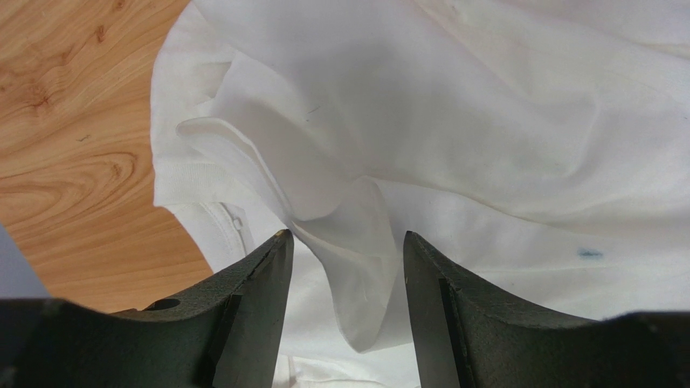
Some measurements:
From fingertips to the white cloth located at <473, 123>, what's the distance?
a) 4.7 centimeters b) 6.9 centimeters
Answer: b
